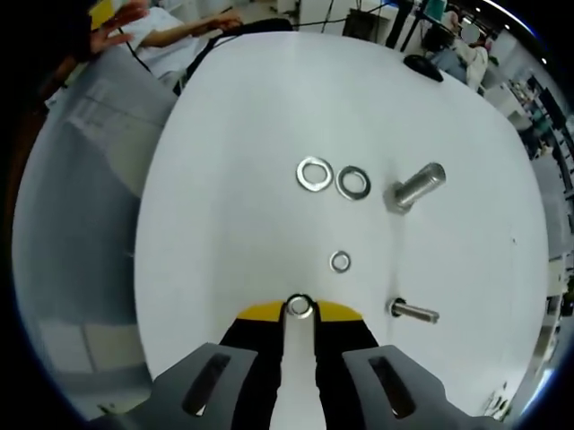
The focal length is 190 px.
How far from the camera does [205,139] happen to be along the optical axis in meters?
0.183

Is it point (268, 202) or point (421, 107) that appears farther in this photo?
point (421, 107)

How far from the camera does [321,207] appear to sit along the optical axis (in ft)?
0.546

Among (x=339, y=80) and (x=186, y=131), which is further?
(x=339, y=80)

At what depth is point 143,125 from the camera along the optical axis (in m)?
0.169

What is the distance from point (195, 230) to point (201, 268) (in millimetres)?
35

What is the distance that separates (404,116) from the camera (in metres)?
0.204

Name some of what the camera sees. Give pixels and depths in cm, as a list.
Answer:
- small bolt (413,312): 11.7 cm

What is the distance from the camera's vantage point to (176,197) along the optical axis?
0.166 metres

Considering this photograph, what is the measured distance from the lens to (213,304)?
0.469 feet

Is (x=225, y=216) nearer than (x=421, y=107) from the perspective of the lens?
Yes

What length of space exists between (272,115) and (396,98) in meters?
0.194

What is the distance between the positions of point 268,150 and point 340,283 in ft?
0.464

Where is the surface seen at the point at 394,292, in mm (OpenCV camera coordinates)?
(94, 68, 149)

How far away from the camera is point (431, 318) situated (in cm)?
9.3

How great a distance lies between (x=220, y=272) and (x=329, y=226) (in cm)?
10.3

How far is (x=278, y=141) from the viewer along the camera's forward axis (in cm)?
18.2

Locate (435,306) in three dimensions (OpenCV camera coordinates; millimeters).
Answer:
(153, 94, 145)
